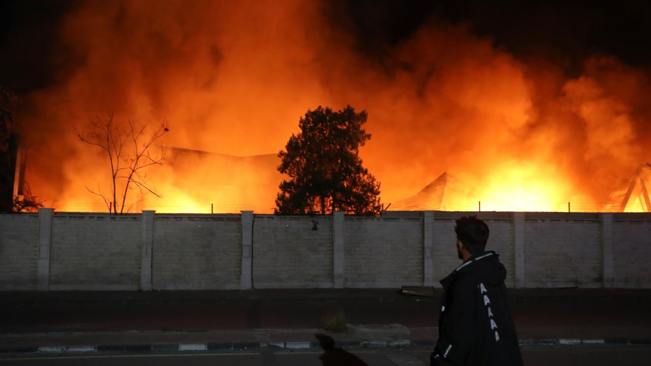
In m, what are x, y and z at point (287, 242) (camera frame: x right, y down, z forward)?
(-1.33, 2.07, 19.31)

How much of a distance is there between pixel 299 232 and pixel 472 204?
62.4ft

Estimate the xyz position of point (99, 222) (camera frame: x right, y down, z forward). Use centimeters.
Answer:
(-748, 132, 1848)

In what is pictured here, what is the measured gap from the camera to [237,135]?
47.3m

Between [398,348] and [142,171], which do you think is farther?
[142,171]

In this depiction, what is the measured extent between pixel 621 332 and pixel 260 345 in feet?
22.5

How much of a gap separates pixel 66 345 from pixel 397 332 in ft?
18.7

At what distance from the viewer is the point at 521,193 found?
134ft

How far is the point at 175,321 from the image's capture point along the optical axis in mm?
12555

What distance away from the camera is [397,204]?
38031 millimetres

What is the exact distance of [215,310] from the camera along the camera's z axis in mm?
14695

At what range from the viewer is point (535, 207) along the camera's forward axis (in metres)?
39.8

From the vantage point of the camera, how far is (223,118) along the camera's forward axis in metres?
46.6

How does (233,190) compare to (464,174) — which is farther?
(464,174)

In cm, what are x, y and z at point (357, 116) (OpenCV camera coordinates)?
(138, -286, 2391)

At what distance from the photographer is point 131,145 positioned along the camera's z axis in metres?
36.7

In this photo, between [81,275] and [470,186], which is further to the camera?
[470,186]

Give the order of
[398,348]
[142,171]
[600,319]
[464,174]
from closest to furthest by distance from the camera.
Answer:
1. [398,348]
2. [600,319]
3. [142,171]
4. [464,174]

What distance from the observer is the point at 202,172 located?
122ft

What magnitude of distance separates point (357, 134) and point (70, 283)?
1237 centimetres

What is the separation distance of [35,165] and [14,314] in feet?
85.9

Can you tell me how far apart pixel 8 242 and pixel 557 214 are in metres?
20.6

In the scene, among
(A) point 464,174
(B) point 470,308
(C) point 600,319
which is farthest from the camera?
(A) point 464,174
